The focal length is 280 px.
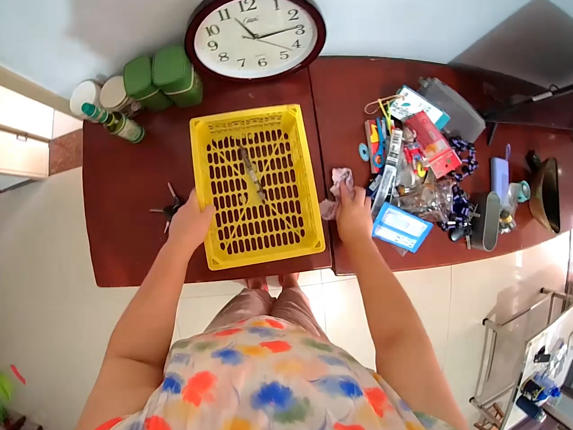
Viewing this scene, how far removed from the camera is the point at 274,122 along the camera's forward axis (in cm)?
57.9

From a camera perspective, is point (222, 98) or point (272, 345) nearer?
point (272, 345)

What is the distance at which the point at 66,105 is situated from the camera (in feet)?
1.636

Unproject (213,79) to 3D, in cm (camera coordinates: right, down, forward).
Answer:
(-17.3, -32.4, 58.8)

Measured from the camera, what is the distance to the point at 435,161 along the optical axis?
54.4 centimetres

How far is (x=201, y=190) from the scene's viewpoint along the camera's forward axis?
51.1 cm

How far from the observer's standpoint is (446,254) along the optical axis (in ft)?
2.223

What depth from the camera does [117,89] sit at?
1.661 feet

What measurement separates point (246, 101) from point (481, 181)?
0.711m

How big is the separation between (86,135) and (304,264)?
2.319ft

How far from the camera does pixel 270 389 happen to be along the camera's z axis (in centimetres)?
24.8

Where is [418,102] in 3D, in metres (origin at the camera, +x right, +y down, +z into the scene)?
(0.324, -0.276, 0.582)

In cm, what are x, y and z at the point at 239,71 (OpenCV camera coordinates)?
(-11.0, -33.7, 58.2)

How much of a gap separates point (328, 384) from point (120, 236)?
61.9cm

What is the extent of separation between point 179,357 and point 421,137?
0.649 metres

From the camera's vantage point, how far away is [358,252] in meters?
0.523

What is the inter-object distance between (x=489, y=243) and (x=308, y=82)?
64.7cm

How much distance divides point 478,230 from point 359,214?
0.388m

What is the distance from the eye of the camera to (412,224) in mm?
616
